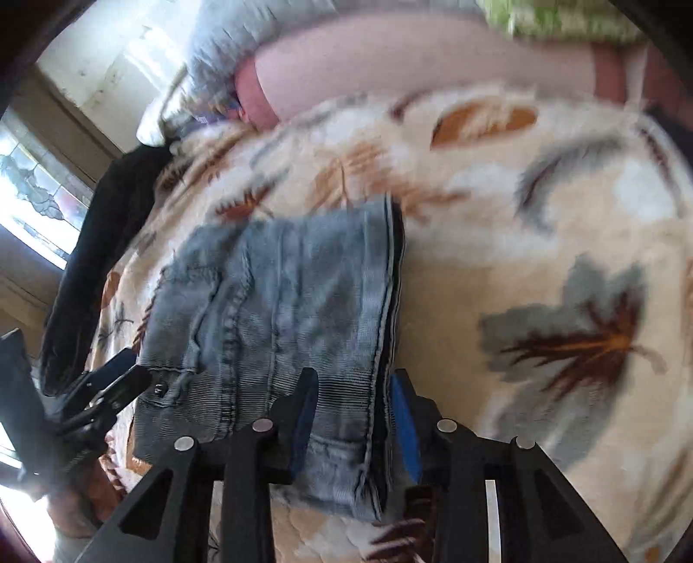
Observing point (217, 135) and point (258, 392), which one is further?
point (217, 135)

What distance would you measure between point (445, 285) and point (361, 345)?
0.076 meters

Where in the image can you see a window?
(30,191)

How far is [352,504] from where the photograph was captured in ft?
0.349

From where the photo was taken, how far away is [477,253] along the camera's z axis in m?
0.169

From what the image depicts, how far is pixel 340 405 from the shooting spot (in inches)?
4.87

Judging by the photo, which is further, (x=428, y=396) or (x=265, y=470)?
(x=428, y=396)

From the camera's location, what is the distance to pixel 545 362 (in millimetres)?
126

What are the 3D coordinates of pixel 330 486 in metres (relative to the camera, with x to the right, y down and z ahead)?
(-0.010, 0.092, 0.112)

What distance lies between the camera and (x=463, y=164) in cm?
20.7

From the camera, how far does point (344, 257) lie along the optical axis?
0.150 m

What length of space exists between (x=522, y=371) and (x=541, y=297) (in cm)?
5.1

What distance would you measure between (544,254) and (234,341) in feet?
0.718

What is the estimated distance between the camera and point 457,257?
0.568 ft

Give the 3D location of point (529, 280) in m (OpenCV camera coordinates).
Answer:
(0.119, -0.015, 0.149)

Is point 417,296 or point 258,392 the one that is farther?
point 417,296

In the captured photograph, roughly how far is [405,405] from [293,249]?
0.386 ft

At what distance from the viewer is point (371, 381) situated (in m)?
0.123
